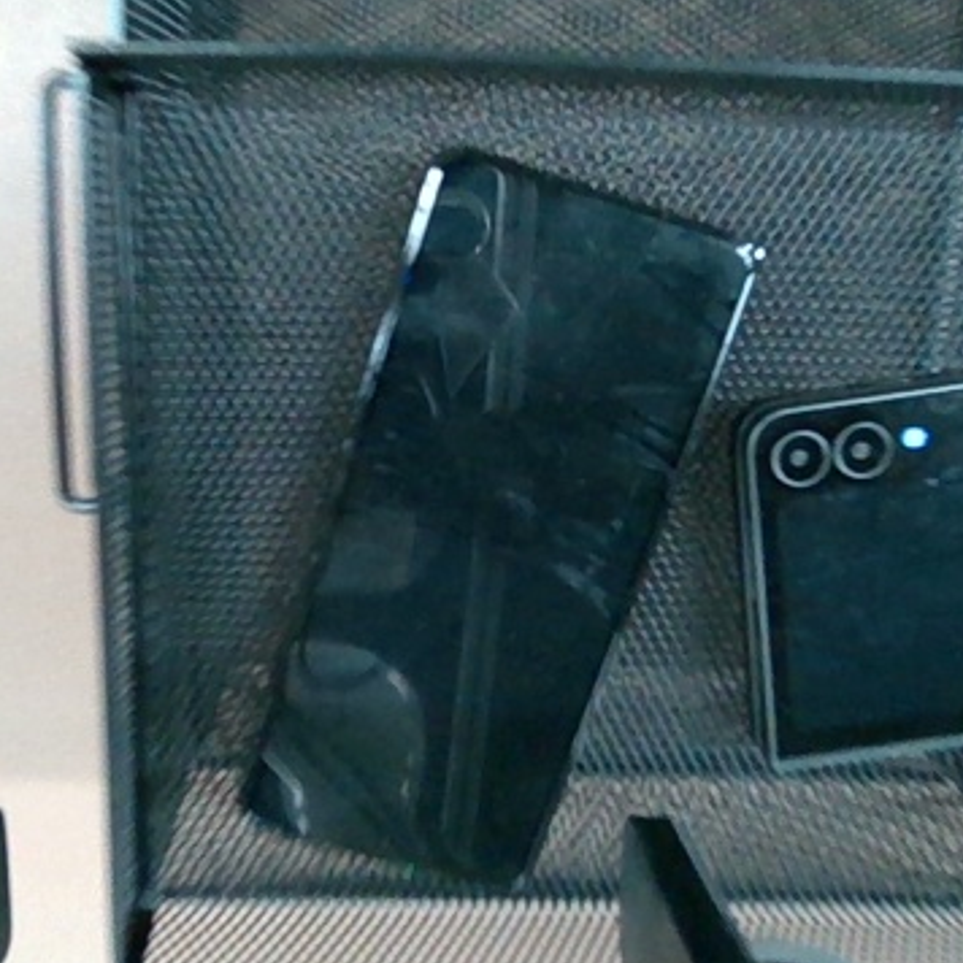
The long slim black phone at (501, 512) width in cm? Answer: Approximately 6.6 cm
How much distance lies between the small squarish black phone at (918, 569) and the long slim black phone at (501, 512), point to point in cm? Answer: Approximately 9.1 cm
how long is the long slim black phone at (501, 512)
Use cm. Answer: Approximately 15.3 cm
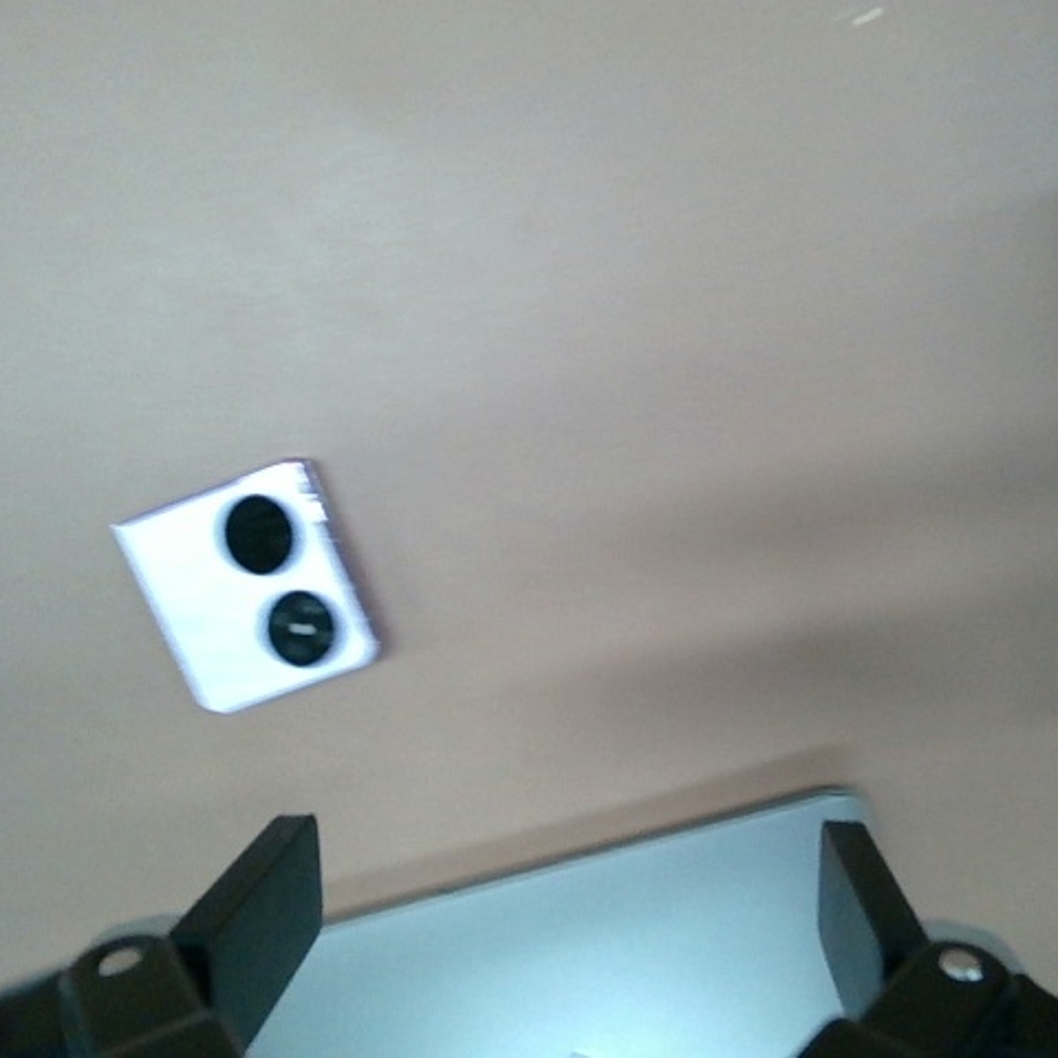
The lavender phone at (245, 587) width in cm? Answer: Approximately 8.2 cm
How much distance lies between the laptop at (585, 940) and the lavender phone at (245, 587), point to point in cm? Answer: Approximately 20.8 cm
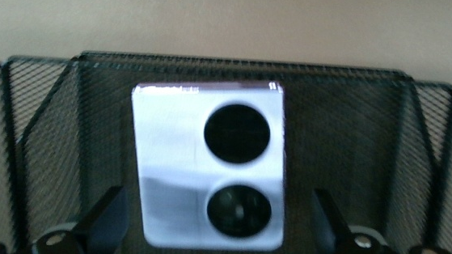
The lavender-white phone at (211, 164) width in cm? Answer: Approximately 7.3 cm
